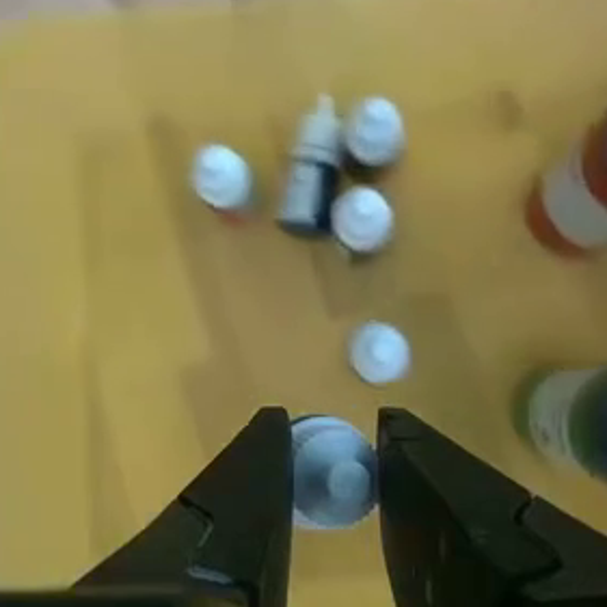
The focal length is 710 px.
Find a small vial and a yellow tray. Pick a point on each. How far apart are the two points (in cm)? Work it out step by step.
Small vial: at (314, 176), depth ≈ 23.4 cm
Yellow tray: at (165, 318), depth ≈ 25.5 cm
Gap across the image ≈ 7.1 cm
Depth gap = 25.5 - 23.4 = 2.1 cm
Distance = √(gap across the image² + depth gap²) = √(7.1² + 2.1²) = 7.4 cm
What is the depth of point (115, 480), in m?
0.252
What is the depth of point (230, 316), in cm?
25.4
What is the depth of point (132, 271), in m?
0.257
